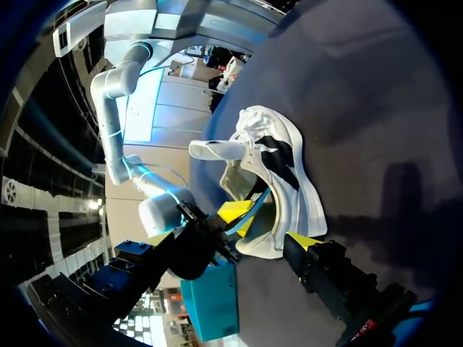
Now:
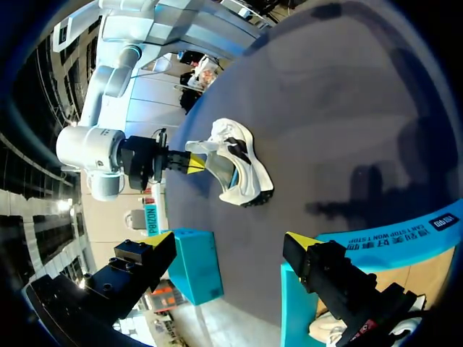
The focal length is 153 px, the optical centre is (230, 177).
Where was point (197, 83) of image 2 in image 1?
[226, 87]
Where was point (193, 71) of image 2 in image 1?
[222, 76]
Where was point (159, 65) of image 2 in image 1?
[186, 70]
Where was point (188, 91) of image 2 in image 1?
[217, 95]
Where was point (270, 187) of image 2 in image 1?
[324, 229]
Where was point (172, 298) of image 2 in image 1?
hidden
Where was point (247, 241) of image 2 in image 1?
[276, 290]
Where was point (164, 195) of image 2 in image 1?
hidden
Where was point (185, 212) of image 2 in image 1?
hidden
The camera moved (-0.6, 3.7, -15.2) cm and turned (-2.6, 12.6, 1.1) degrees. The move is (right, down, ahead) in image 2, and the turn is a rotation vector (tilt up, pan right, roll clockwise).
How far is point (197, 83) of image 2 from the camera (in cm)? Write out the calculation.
In image 1: (226, 87)
Lens distortion: too large to triangulate
Estimated depth: about 226.6 cm
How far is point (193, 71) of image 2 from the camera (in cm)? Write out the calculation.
In image 1: (222, 76)
Lens distortion: too large to triangulate
Estimated depth: about 236.9 cm
